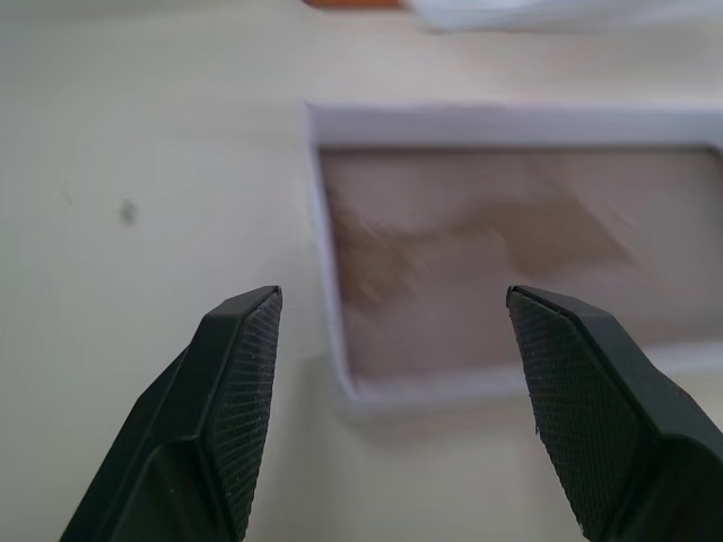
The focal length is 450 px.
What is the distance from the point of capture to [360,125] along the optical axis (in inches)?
6.31

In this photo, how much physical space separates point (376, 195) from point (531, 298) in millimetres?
71

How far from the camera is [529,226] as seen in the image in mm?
153

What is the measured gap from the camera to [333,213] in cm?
14.2

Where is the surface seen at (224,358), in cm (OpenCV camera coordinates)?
(-2.0, 1.3, 6.7)

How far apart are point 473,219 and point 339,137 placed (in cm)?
5.5

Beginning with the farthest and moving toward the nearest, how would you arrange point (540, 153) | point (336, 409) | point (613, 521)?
point (540, 153)
point (336, 409)
point (613, 521)

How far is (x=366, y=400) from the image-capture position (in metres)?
0.112

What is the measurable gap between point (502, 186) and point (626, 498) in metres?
0.118

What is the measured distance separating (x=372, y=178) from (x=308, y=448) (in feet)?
0.290

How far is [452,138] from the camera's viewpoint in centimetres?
16.6

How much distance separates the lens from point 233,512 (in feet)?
0.216

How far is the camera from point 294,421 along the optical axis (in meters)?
0.107

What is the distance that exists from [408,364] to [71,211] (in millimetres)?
112

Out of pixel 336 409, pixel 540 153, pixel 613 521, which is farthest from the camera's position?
pixel 540 153

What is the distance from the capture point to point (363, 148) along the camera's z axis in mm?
156

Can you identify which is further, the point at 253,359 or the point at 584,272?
the point at 584,272

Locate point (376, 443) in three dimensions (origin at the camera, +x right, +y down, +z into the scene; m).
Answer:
(0.005, 0.042, 0.107)

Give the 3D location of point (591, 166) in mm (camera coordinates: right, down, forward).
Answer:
(91, -40, 171)

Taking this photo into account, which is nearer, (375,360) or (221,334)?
(221,334)

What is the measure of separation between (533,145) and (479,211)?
43mm

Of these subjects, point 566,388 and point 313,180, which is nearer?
point 566,388

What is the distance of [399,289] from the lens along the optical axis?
13.2cm
